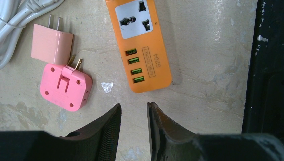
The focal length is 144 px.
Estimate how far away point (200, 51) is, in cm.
17.4
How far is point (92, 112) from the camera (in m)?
0.213
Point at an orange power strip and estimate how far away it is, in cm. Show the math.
Location: (142, 43)
Endpoints: (118, 47), (162, 37)
Apparent span = sqrt((162 - 118)^2 + (47 - 37)^2) = 45 px
True span ≈ 4.8 cm
Distance from the camera = focal length * true span / apparent span = 144 * 4.8 / 45 = 15.4 cm
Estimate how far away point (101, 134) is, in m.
0.083
